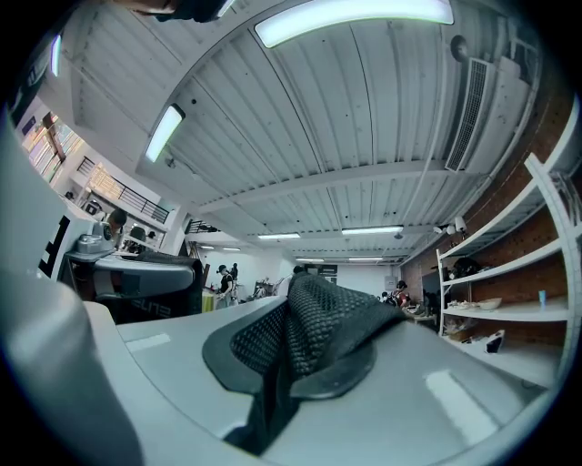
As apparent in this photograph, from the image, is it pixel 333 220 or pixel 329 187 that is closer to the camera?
pixel 329 187

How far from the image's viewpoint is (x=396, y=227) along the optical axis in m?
2.273

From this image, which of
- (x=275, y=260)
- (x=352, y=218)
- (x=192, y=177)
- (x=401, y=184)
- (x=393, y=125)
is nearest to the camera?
(x=393, y=125)

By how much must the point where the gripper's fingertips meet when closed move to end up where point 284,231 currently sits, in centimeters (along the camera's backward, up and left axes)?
(-424.6, -0.5, 27.2)

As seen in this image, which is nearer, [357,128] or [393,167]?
[357,128]

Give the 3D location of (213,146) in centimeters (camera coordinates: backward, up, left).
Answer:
(-168.5, 123.1, 118.3)

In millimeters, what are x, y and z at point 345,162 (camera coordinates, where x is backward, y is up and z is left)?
(-1717, 932, -721)

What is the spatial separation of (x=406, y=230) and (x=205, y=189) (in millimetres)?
4941

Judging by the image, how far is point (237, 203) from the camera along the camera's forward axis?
8.945 ft

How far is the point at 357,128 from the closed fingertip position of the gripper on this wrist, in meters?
1.798

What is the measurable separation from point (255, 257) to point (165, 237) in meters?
3.072

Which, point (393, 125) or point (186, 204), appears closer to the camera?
point (393, 125)

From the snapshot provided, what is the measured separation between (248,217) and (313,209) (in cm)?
180.1

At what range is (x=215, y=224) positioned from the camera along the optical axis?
3.975 meters

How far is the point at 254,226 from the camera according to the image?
4.203 m

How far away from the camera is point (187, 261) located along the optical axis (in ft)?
0.475

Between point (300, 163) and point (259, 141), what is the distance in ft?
2.104

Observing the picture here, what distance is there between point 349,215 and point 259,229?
280.5 cm

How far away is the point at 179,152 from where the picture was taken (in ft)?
5.701

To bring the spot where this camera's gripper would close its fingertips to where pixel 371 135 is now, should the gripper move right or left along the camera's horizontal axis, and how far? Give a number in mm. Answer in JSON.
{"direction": "right", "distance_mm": 914}

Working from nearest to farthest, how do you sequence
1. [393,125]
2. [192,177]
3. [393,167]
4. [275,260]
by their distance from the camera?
[393,125] → [393,167] → [192,177] → [275,260]

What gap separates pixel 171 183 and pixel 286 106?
3.135 metres

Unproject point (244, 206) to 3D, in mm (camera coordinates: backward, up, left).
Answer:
(-3174, 572, 1177)

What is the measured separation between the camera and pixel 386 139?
4.118 ft

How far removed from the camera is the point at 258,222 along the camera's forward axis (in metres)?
3.880

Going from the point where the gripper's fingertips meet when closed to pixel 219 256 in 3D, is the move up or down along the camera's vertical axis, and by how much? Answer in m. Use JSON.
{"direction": "down", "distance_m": 1.076}

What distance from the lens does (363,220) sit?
3046 millimetres
